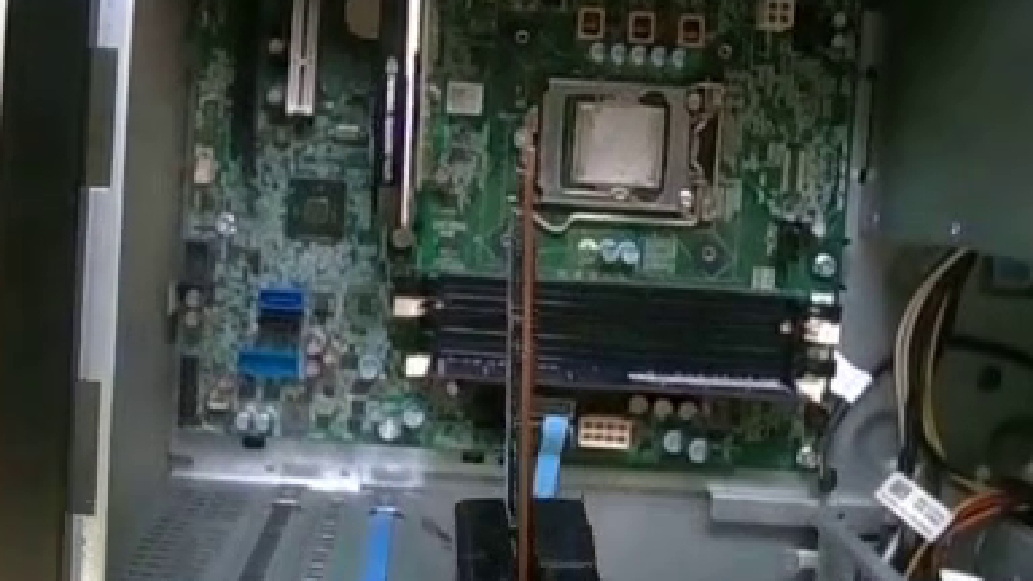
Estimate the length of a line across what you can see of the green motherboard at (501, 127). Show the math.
True size ~ 24.3 cm
Edge pixels: (192, 103), (846, 155)
Apparent size = sqrt((846 - 192)**2 + (155 - 103)**2) = 656 px
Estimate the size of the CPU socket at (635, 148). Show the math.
True size ~ 5.5 cm
Edge pixels: (543, 142), (693, 152)
Apparent size = sqrt((693 - 543)**2 + (152 - 142)**2) = 150 px
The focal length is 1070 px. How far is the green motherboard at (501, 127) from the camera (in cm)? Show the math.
Distance from the camera = focal length * true size / apparent size = 1070 * 24.3 / 656 = 39.6 cm
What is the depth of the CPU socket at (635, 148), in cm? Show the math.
Distance from the camera = focal length * true size / apparent size = 1070 * 5.5 / 150 = 39.2 cm
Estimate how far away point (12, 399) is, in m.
0.243
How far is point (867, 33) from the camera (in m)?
0.398
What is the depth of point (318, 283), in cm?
39.8
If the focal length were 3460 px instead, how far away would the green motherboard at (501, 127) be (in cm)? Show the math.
Distance from the camera = focal length * true size / apparent size = 3460 * 24.3 / 656 = 128.2 cm
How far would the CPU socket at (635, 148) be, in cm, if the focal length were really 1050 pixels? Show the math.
Distance from the camera = focal length * true size / apparent size = 1050 * 5.5 / 150 = 38.5 cm
